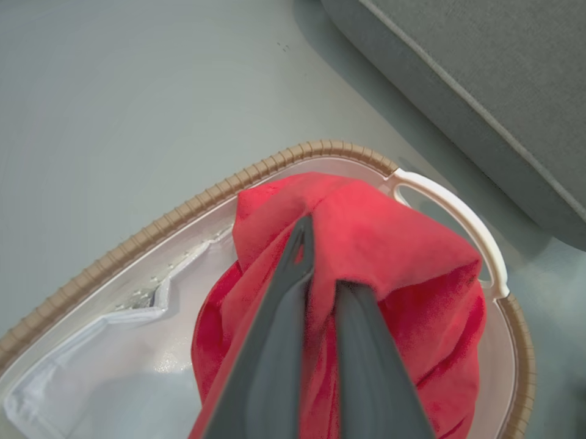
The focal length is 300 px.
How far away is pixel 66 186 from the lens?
334mm

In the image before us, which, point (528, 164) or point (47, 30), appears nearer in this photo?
point (528, 164)

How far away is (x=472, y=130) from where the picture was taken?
332 millimetres

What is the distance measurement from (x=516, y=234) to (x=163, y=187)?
500 mm

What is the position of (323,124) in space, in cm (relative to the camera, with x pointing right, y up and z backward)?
(4.6, 14.0, -43.7)

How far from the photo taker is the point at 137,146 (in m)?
0.37

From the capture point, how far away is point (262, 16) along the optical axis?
0.48 meters

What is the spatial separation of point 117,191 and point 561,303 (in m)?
0.63

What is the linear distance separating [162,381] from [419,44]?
0.41m

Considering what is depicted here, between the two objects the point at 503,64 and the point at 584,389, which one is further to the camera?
the point at 584,389

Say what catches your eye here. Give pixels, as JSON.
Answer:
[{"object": "red garment", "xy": [400, 255]}, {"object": "white liner", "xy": [102, 366]}]

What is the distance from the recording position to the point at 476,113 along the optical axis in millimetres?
317

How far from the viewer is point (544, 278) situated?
413mm

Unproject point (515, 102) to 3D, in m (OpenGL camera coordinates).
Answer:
(0.222, 0.118, -0.281)

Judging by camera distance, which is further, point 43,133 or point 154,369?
point 43,133

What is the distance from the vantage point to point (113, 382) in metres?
0.21

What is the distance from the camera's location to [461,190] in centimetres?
44.1

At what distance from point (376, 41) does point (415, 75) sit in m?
0.06
